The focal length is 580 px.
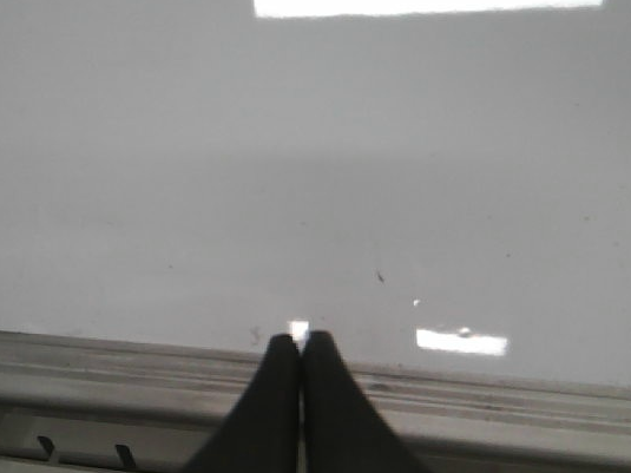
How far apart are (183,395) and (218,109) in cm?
8.9

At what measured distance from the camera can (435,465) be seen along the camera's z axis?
0.171 metres

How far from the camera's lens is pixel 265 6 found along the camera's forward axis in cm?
17.6

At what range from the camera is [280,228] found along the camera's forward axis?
0.569 ft

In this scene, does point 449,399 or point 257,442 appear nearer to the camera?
point 257,442

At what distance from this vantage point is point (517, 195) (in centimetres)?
17.0

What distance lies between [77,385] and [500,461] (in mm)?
131

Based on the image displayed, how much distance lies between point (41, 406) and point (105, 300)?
50 mm

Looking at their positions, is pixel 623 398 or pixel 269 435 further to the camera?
pixel 623 398

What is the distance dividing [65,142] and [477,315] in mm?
136

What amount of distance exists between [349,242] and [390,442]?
0.099m

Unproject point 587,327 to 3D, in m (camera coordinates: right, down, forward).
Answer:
(0.077, 0.026, 0.168)

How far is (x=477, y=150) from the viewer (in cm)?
17.0

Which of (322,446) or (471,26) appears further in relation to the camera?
(471,26)

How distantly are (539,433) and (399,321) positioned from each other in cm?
4.7

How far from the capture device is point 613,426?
162 mm

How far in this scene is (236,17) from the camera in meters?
0.176

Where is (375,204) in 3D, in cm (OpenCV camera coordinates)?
(1.8, -0.9, 17.1)

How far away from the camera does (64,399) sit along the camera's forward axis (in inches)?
7.44

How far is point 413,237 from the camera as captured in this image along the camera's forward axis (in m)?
0.171

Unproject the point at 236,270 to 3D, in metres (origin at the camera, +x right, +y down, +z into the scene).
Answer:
(-0.024, 0.010, 0.175)
